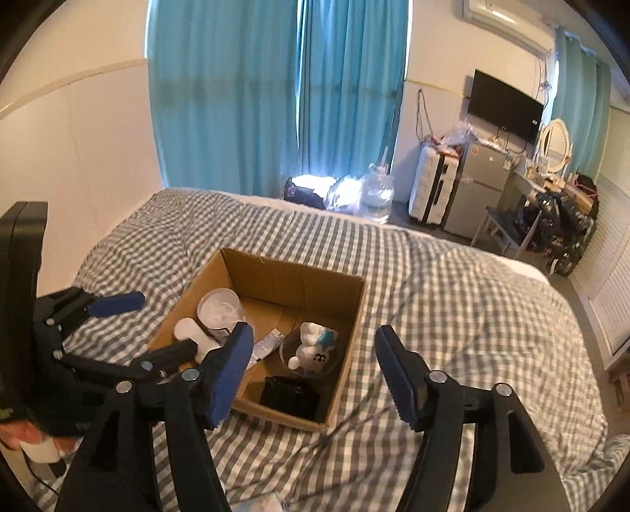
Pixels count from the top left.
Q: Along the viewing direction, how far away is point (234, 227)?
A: About 0.551 metres
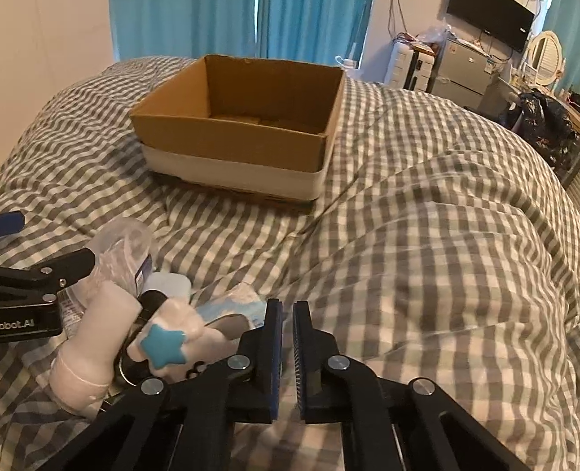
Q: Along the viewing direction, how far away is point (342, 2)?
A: About 1.588 metres
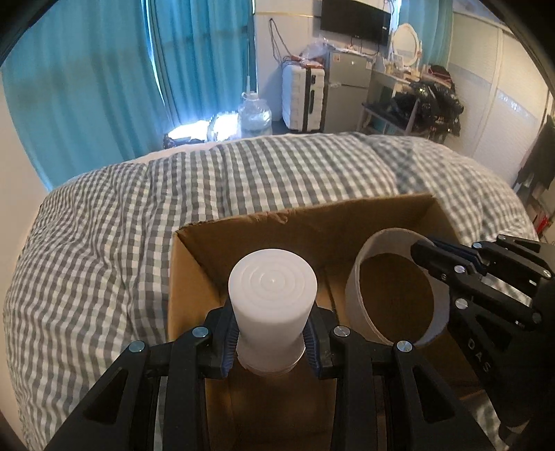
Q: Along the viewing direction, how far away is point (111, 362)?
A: About 0.135 metres
